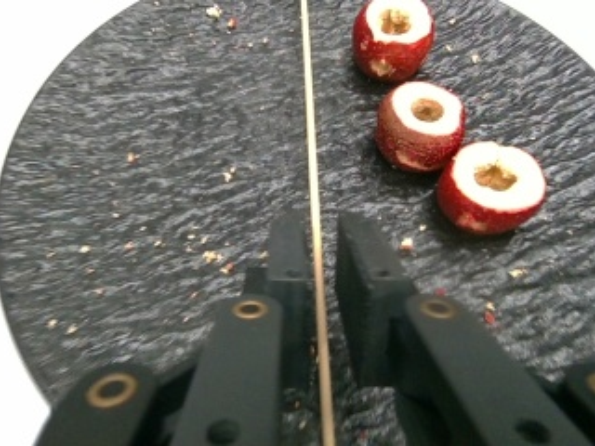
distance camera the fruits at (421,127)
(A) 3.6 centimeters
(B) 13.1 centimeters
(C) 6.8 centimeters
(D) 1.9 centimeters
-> B
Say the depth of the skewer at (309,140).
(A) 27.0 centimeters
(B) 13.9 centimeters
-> B
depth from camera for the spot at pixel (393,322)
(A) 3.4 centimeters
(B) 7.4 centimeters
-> B
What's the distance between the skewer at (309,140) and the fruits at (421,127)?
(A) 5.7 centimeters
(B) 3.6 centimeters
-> B
